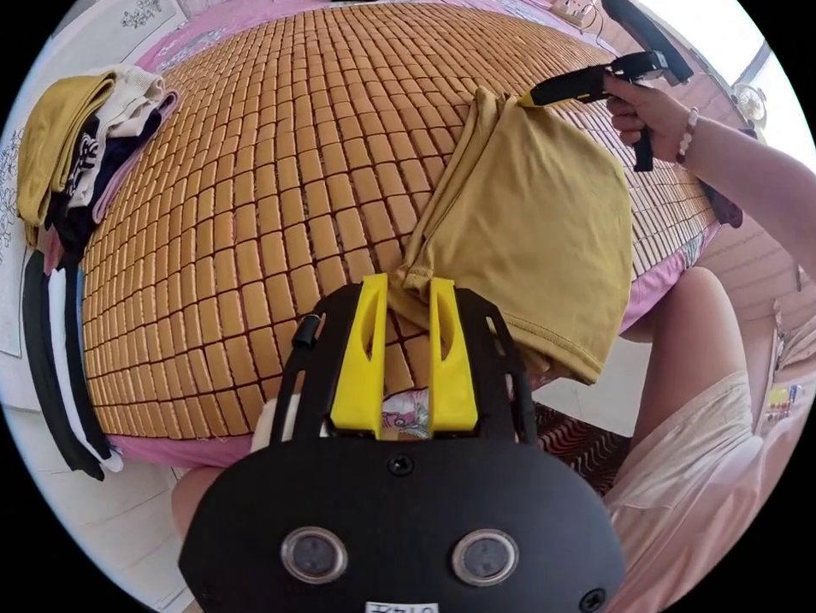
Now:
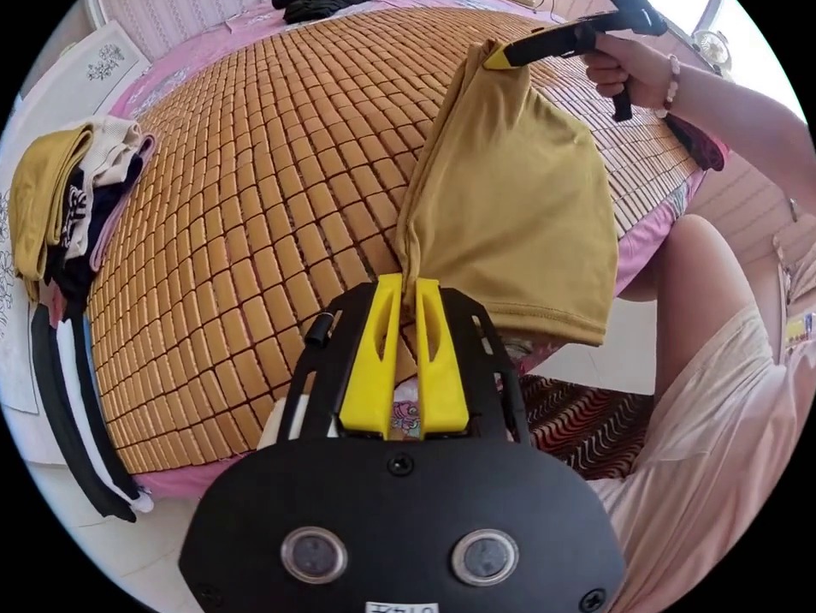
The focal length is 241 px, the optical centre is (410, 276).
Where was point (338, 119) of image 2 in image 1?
[370, 108]
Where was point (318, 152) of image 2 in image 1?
[344, 140]
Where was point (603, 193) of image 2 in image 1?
[626, 231]
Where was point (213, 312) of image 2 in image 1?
[210, 290]
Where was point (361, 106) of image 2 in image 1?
[396, 99]
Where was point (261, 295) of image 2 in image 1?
[263, 281]
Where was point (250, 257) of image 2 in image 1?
[257, 238]
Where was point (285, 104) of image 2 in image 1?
[317, 83]
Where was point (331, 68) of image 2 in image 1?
[370, 54]
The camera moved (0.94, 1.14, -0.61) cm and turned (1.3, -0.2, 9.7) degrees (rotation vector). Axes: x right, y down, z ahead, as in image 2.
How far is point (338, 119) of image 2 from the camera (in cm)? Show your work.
In image 1: (370, 108)
Lens distortion: too large to triangulate
Depth by eye: about 22.6 cm
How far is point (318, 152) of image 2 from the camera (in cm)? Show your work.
In image 1: (344, 140)
Lens distortion: too large to triangulate
Depth by eye: about 21.2 cm
